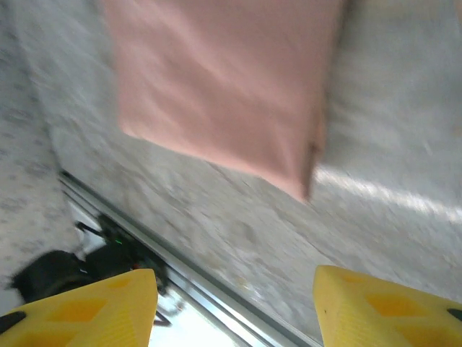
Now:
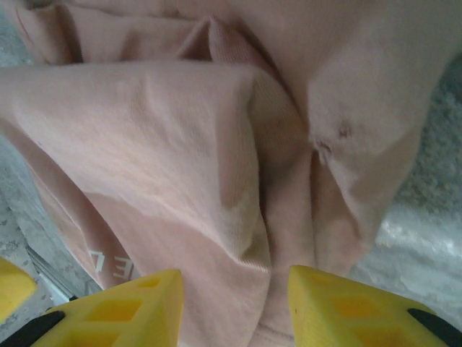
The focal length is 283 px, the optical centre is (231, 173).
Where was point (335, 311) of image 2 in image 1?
on the gripper
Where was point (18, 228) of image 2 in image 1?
[51, 151]
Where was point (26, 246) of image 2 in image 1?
[57, 172]
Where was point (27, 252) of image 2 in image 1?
[58, 179]
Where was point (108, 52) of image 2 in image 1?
out of view
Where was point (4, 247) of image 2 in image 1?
[37, 168]
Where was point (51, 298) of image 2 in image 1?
[77, 232]
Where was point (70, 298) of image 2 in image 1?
[97, 219]
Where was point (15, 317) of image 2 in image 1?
[43, 243]
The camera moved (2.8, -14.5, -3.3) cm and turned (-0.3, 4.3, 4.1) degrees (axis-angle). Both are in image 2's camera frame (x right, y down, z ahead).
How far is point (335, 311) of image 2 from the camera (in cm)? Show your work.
In image 1: it moves with the camera, so can't triangulate
Depth by eye ≈ 6.4 cm
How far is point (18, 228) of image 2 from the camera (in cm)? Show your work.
In image 1: (51, 151)
Lens distortion: small
Corrected for the turn = (51, 151) rotated by (0.3, -4.3, -4.1) degrees = (18, 163)
Parallax in y = 163 − 228 = -65 px
Pixels from centre = 163 − 173 = -10 px
Depth = (focal length × move down − pixels from centre × move ahead) / parallax = (283 × (-14.5) − (-10) × (-3.3)) / (-65) = (-4103.5 − 33) / (-65) = -4136.5 / (-65) = 63.6 cm
